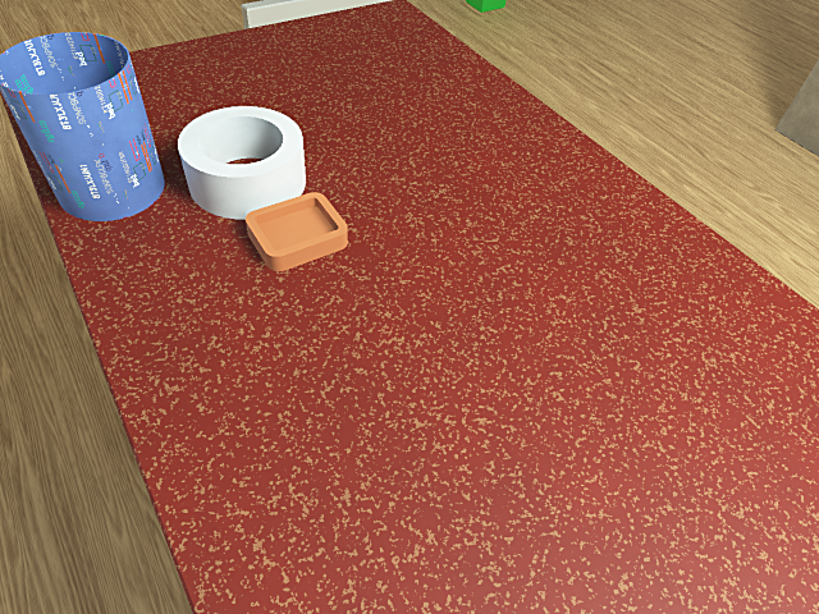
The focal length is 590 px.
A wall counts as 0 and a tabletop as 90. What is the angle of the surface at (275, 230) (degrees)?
90
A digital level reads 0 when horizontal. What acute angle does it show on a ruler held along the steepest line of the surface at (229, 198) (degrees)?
90
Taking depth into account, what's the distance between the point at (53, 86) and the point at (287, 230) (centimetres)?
23.7
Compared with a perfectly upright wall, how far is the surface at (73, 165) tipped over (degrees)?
1
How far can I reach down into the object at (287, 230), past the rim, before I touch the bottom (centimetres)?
1.0
